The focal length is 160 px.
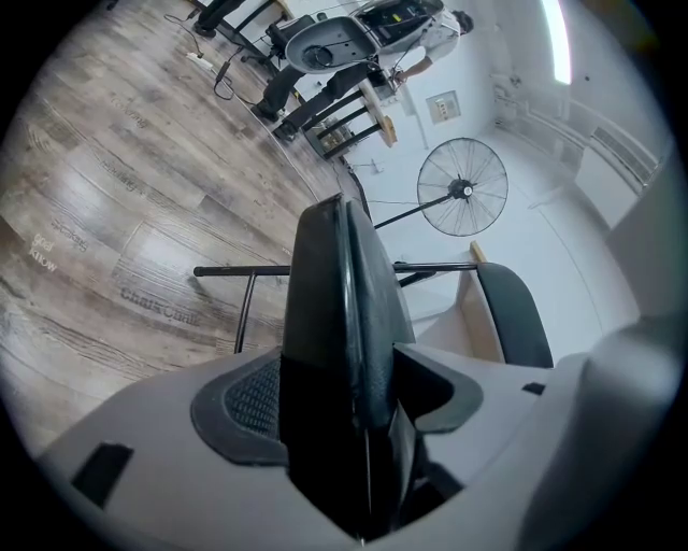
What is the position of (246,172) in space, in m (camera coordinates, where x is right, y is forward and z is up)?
(-0.430, 0.605, 0.450)

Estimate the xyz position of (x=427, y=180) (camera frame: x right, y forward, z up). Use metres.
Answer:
(0.670, 1.087, 0.721)

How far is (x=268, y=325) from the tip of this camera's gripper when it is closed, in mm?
483

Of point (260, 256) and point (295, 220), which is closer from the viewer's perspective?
point (260, 256)

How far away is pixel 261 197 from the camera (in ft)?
2.14

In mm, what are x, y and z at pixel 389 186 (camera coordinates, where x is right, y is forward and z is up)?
(837, 2588, 1497)

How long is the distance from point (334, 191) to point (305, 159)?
0.47m

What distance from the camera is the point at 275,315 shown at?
54.2 cm

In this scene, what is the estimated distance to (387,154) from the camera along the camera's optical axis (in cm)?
248.6

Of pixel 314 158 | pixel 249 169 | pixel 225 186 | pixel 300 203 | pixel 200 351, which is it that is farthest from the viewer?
pixel 314 158

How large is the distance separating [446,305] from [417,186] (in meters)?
1.14

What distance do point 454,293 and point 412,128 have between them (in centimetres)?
273.2

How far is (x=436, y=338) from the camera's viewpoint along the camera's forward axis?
4.443ft

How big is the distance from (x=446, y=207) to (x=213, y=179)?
1.54 metres

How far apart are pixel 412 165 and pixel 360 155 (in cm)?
95.5

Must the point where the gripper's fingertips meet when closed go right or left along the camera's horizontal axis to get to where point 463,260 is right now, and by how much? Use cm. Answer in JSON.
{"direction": "right", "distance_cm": 53.8}

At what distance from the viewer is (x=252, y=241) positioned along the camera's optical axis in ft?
1.80

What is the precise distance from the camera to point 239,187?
0.55 meters

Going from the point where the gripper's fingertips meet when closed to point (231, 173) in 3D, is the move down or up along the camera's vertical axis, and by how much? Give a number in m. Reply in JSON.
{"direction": "up", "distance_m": 0.456}

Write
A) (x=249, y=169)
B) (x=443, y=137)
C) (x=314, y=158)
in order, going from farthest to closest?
1. (x=443, y=137)
2. (x=314, y=158)
3. (x=249, y=169)

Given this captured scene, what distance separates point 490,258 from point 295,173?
2.01m

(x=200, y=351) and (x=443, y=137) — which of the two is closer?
(x=200, y=351)

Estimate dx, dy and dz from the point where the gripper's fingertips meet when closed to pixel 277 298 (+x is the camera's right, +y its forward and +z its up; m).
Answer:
(-0.246, 0.467, -0.045)

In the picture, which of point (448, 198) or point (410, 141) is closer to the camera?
point (448, 198)

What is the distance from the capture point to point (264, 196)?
26.54 inches

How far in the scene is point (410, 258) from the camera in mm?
1895

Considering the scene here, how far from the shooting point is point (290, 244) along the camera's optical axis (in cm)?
73.7
